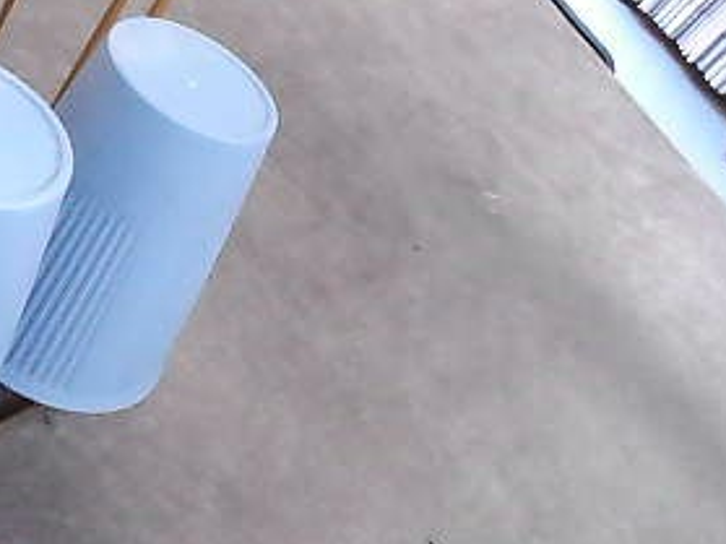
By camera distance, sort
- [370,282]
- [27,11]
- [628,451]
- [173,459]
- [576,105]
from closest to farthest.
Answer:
[173,459]
[27,11]
[370,282]
[628,451]
[576,105]

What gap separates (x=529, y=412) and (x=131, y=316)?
31.4cm

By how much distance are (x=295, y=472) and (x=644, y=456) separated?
252mm

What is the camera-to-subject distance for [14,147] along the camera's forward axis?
11.21 inches

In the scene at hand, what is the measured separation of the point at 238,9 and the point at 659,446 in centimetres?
34.3

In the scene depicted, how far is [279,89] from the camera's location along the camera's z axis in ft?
2.169

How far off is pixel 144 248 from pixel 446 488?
0.250m

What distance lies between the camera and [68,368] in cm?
36.5

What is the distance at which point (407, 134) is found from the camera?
0.717 metres

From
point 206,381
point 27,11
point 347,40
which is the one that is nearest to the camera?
point 206,381

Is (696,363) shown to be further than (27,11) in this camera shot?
Yes

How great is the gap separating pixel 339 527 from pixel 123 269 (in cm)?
18.8

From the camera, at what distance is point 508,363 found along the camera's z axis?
639mm

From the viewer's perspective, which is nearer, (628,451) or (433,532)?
(433,532)

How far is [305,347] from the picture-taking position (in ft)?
1.789

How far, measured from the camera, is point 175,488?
0.445m

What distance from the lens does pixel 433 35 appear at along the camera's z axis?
0.818m

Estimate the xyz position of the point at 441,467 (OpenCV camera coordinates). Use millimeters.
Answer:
(36, 91, 553)

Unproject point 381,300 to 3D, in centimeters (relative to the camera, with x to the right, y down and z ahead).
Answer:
(0.9, 1.5, 60.3)

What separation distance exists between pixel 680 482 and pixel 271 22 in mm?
348

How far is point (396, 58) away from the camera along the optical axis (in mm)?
766

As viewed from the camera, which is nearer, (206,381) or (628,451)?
(206,381)

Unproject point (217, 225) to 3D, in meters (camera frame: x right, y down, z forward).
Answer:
(-0.044, -0.014, 0.355)
